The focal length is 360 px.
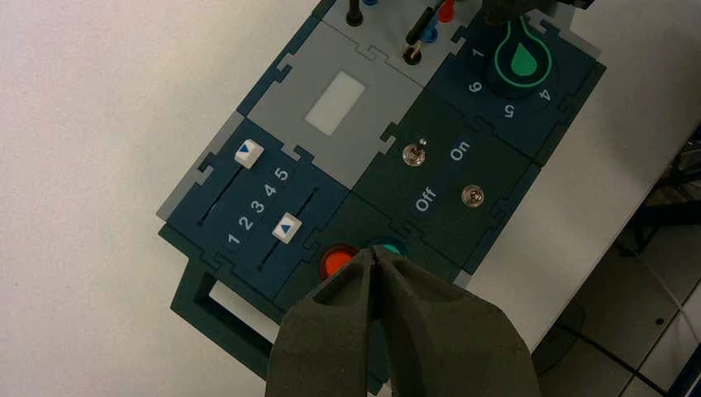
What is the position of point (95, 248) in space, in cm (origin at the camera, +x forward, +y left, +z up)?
(34.8, 24.9, -4.6)

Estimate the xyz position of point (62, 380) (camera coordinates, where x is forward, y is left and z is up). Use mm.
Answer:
(333, 270, -169)

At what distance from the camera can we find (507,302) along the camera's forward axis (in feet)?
1.109

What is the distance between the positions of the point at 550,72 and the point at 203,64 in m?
0.323

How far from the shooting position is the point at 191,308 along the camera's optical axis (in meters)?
0.256

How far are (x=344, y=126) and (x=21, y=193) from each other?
33.5 centimetres

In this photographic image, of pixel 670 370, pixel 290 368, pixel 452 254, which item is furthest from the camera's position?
pixel 670 370

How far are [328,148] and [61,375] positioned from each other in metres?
0.332

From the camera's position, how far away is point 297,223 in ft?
0.839

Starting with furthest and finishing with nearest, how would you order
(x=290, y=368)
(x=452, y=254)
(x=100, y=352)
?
(x=100, y=352) → (x=452, y=254) → (x=290, y=368)

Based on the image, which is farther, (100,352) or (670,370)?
(670,370)

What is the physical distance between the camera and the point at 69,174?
356mm

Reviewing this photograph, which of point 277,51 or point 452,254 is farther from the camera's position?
point 277,51

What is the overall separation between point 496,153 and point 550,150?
0.136ft

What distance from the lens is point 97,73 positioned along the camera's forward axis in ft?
1.205

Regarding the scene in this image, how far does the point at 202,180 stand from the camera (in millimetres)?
268

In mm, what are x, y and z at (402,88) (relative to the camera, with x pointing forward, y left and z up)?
(277, -40, 87)

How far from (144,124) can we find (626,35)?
504 millimetres

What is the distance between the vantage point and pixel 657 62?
0.364 m

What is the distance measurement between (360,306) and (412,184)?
0.621ft

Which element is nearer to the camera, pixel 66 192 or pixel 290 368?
pixel 290 368

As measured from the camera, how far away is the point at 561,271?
0.341m

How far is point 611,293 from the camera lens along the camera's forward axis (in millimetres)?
514
